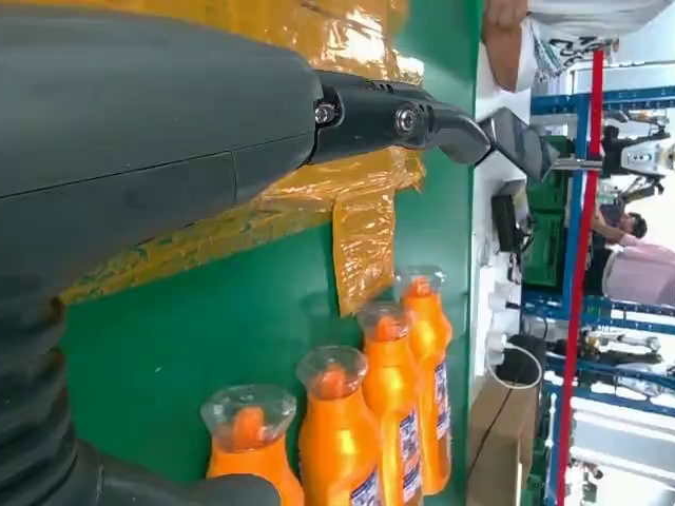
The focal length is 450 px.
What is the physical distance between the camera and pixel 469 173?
2.613 feet

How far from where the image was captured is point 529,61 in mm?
857

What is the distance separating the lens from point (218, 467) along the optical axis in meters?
0.314

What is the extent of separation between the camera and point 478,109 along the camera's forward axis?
849mm

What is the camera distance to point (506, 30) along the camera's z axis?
79.7cm

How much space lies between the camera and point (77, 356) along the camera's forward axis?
25.5 cm
